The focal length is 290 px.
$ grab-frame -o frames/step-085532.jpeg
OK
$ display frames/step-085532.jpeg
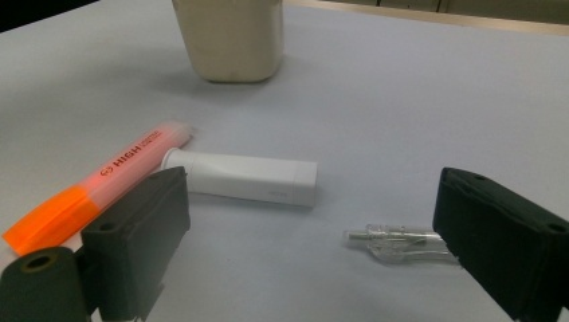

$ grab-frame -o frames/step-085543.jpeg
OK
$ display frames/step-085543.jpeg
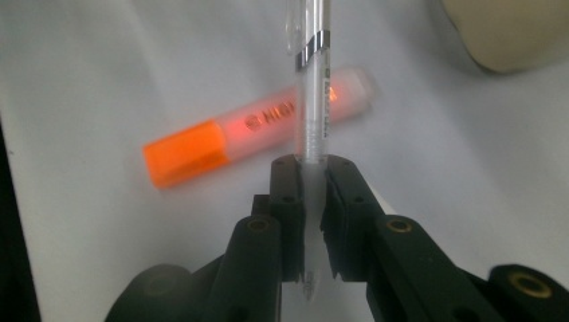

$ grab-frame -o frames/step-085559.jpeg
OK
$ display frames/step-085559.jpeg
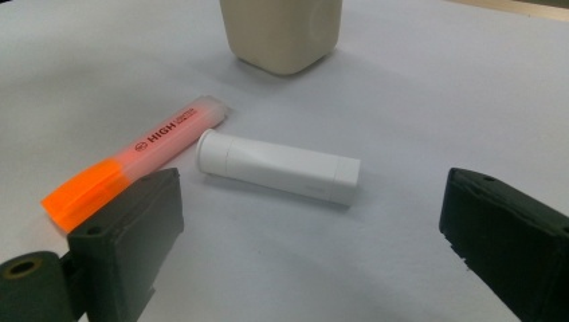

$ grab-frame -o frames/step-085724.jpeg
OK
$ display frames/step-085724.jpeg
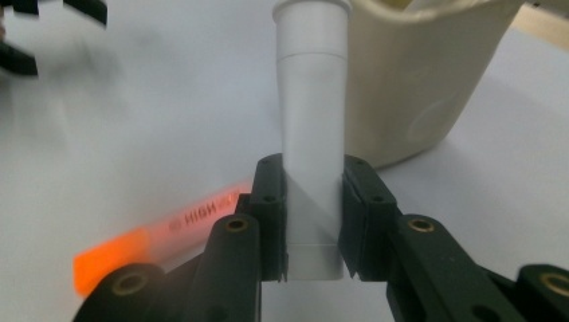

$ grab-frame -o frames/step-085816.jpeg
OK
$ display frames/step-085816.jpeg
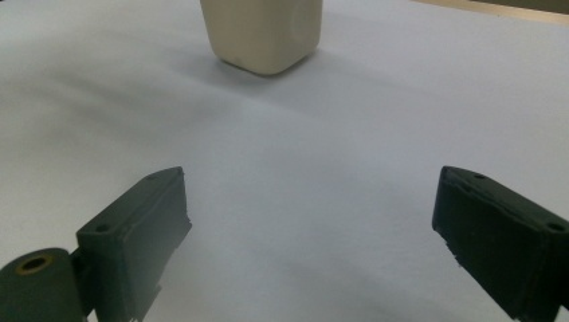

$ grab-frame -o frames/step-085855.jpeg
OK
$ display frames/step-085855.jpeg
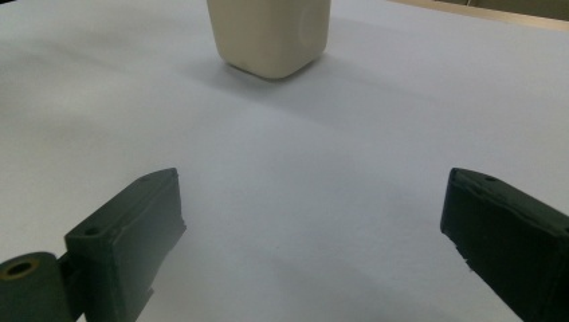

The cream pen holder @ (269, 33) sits eight inches from the camera.
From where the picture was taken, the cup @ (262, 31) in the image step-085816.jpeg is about eight inches away.
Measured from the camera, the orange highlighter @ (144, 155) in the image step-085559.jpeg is seven inches away.
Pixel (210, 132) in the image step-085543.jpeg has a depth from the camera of six inches.
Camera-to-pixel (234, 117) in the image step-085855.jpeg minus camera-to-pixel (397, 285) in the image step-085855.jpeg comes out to three inches.
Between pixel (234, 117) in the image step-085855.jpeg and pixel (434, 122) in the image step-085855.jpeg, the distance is six inches.
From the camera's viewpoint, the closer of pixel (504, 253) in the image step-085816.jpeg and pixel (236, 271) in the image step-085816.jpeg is pixel (504, 253) in the image step-085816.jpeg.
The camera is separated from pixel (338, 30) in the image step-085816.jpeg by twelve inches.
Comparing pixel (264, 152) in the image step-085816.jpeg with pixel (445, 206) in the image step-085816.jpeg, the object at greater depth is pixel (264, 152) in the image step-085816.jpeg.
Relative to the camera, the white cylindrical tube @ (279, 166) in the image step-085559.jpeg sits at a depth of six inches.
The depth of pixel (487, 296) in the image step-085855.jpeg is five inches.
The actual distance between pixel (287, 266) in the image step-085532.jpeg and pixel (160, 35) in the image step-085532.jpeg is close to fourteen inches.
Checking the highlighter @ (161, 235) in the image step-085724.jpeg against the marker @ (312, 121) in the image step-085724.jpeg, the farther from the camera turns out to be the highlighter.
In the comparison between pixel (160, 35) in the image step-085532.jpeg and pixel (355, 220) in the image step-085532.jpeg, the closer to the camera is pixel (355, 220) in the image step-085532.jpeg.
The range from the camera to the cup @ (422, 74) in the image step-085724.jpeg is five inches.
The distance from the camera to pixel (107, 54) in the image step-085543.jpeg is seven inches.
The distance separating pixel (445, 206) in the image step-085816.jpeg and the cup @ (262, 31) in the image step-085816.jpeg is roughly seven inches.
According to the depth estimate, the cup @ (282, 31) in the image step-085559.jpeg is eight inches from the camera.
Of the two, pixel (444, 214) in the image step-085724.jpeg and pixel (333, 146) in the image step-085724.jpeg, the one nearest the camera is pixel (333, 146) in the image step-085724.jpeg.
